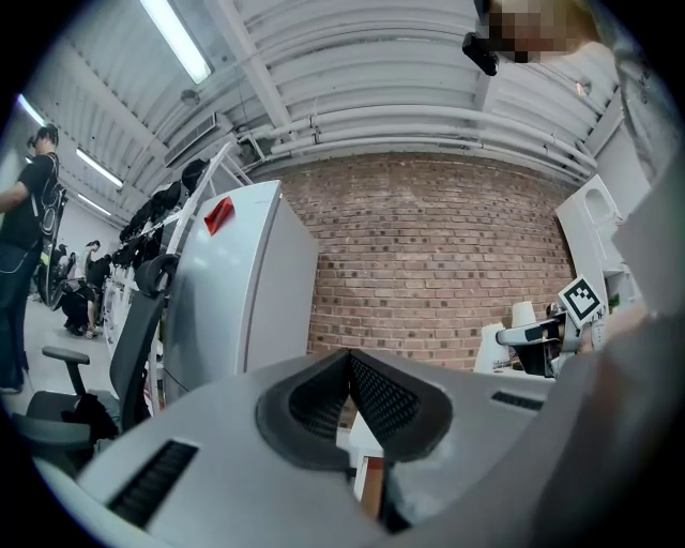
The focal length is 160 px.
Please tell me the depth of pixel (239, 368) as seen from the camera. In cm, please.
38 centimeters from the camera.

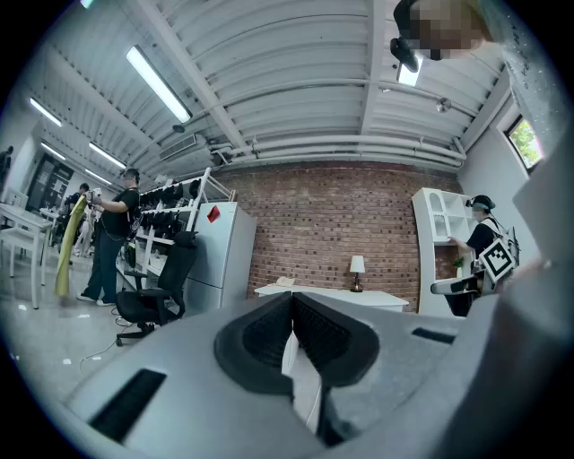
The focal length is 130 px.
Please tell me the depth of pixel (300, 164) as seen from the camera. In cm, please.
201 centimeters from the camera.

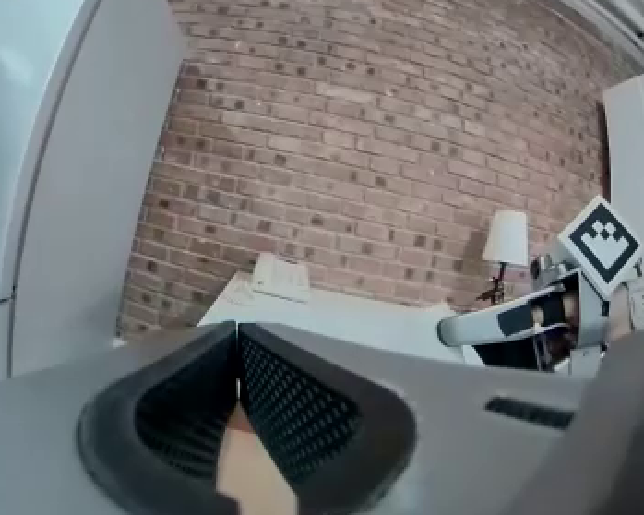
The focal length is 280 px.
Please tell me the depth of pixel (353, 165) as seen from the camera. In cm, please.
96 centimeters from the camera.

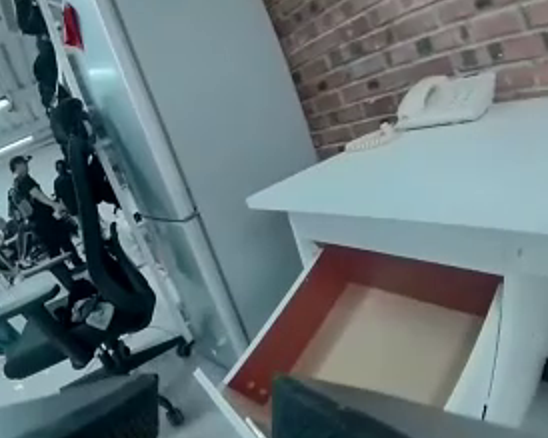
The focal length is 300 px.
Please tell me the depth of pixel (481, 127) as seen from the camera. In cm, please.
47 centimeters from the camera.

